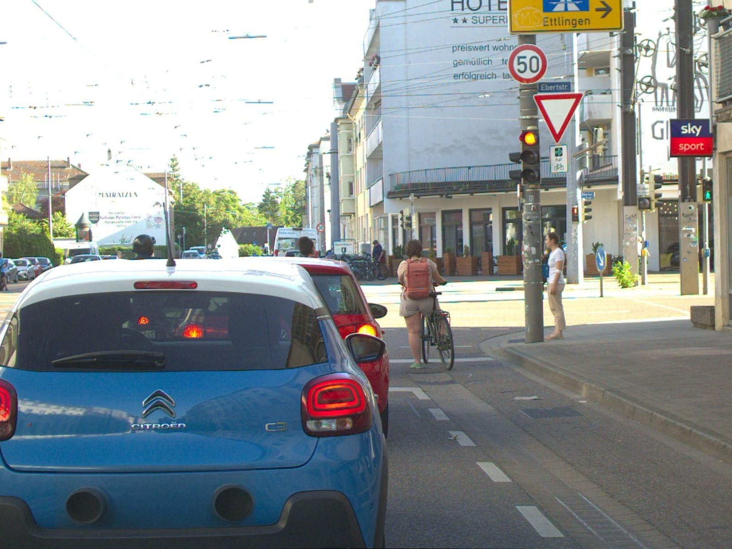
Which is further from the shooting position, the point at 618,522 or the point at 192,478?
the point at 618,522

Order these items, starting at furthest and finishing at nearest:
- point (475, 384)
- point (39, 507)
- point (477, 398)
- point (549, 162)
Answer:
point (549, 162) → point (475, 384) → point (477, 398) → point (39, 507)

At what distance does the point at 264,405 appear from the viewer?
18.7ft

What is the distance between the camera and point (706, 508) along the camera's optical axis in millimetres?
9125

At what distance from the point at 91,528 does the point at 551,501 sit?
4.71 m

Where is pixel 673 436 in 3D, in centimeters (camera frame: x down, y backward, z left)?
(129, -1256, -247)

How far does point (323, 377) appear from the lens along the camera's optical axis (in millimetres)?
5781

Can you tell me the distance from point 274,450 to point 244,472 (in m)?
0.13

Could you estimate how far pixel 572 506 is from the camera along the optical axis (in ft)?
31.5

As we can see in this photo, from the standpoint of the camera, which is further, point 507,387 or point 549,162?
point 549,162

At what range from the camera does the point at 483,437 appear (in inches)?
512

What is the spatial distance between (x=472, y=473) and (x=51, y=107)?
32.2 metres

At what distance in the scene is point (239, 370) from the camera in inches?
222

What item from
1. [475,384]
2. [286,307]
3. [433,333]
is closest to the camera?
[286,307]

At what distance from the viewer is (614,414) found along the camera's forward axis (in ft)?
47.1

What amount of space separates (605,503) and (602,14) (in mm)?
14629

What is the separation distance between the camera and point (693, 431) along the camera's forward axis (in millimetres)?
12059

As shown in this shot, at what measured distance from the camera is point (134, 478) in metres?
5.54

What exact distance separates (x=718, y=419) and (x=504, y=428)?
206 centimetres

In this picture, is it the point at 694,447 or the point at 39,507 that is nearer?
the point at 39,507

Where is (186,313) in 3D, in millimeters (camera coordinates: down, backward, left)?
(142, -5735, 655)

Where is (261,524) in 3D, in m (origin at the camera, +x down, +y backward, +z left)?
(0.88, -5.54, 0.37)

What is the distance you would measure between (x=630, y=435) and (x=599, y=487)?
103 inches
